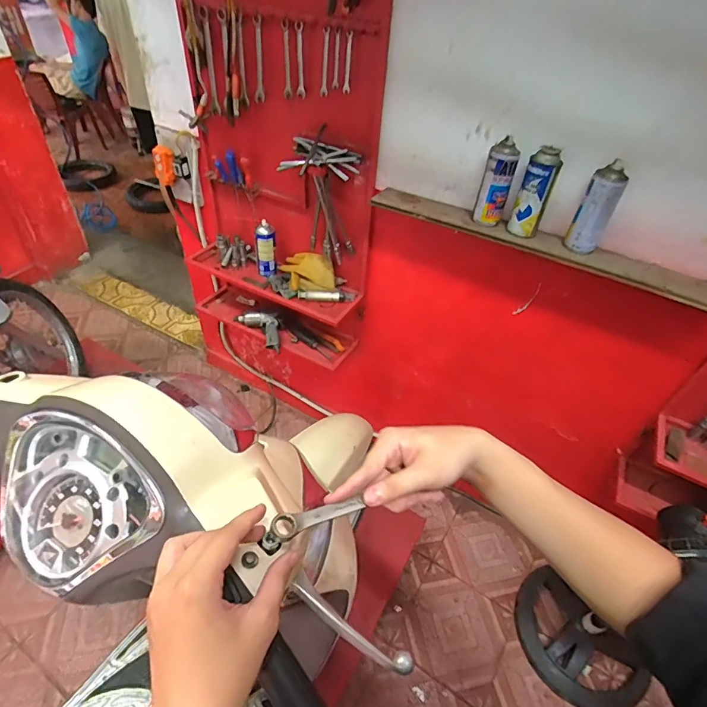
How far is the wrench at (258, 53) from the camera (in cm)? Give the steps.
Edge pixels: (257, 14), (259, 103)
Real span parallel to the image plane ≈ 22.0 cm
Span in the image = √((259 - 257)² + (103 - 14)²) = 89 px
Focal length ≈ 440 px
Depth = focal length × real span / span in the image = 440 × 22.0 / 89 = 108.8 cm
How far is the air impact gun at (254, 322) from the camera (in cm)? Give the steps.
Edge pixels: (237, 316), (279, 352)
Real span parallel to the image plane ≈ 19.0 cm
Span in the image = √((279 - 237)² + (352 - 316)²) = 55 px
Depth = focal length × real span / span in the image = 440 × 19.0 / 55 = 152.0 cm
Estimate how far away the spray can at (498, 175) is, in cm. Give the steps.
Edge pixels: (510, 135), (483, 225)
Real span parallel to the image plane ≈ 21.0 cm
Span in the image = √((510 - 483)² + (225 - 135)²) = 94 px
Depth = focal length × real span / span in the image = 440 × 21.0 / 94 = 98.3 cm
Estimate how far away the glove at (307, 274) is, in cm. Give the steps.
Edge pixels: (279, 269), (334, 269)
Real span parallel to the image plane ≈ 17.1 cm
Span in the image = 334 - 279 = 55 px
Depth = focal length × real span / span in the image = 440 × 17.1 / 55 = 136.8 cm
